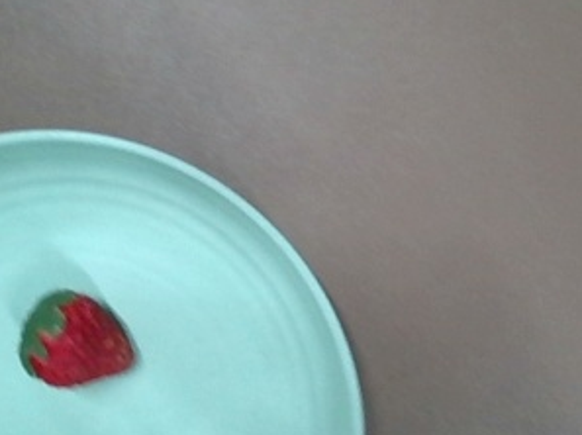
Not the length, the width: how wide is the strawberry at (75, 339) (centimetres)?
3.3 centimetres
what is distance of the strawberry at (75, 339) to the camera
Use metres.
0.237 metres
